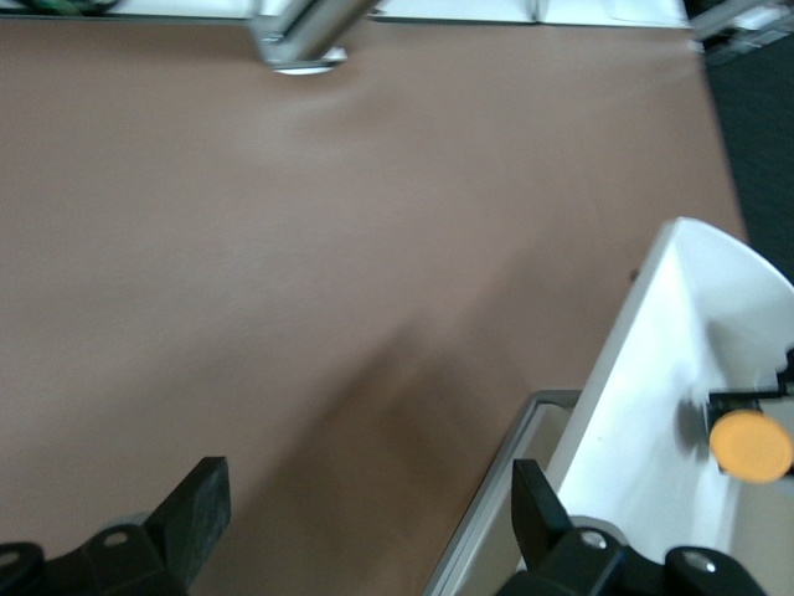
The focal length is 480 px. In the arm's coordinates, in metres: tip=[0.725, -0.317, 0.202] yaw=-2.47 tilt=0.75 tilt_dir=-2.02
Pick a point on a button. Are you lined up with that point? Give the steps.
Button: at (752, 443)
Spot straight below the gripper: (187, 449)
Error right in the picture ≈ 0.281 m
Error up in the picture ≈ -0.001 m
Picture right, in the arm's axes = (cos(yaw), sin(yaw)) = (cos(-2.47), sin(-2.47)) = (-0.783, -0.622)
Picture up, in the arm's axes = (-sin(yaw), cos(yaw)) = (0.622, -0.783)
Move = error right * picture right + error up * picture up = 0.281 * (-0.783, -0.622) + (-0.001) * (0.622, -0.783) = (-0.221, -0.174) m
New position = tip + move = (0.725, -0.317) + (-0.221, -0.174) = (0.504, -0.491) m
Distance to move = sqrt((-0.221)^2 + (-0.174)^2) = 0.281 m
Lined up (within 0.02 m)? 0.281 >= 0.02, so no
